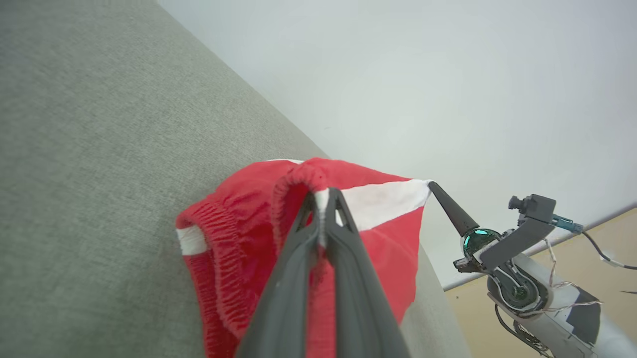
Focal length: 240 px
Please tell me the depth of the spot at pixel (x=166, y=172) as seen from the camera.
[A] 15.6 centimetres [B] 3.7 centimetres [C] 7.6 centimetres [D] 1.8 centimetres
[A] 15.6 centimetres
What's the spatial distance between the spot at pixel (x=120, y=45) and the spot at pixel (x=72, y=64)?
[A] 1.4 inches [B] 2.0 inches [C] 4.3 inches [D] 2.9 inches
[B] 2.0 inches
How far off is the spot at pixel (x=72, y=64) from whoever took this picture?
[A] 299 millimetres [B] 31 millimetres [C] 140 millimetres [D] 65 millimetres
[C] 140 millimetres
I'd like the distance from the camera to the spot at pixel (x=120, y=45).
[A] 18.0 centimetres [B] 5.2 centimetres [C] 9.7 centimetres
[A] 18.0 centimetres
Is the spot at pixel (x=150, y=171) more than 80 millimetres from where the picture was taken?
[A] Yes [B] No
[A] Yes
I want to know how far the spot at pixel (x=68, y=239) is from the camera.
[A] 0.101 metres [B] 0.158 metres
[A] 0.101 metres
